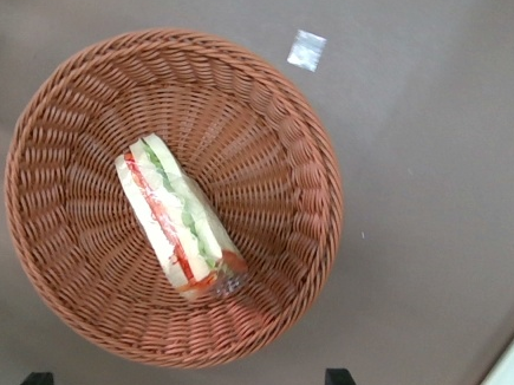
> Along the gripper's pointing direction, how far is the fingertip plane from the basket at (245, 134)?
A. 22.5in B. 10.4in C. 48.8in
B
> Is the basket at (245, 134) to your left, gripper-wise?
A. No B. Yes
A
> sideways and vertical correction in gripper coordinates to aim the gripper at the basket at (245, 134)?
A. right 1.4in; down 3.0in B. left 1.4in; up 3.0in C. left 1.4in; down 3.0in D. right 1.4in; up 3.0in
D
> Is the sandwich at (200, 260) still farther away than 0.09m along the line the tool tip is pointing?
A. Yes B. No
A
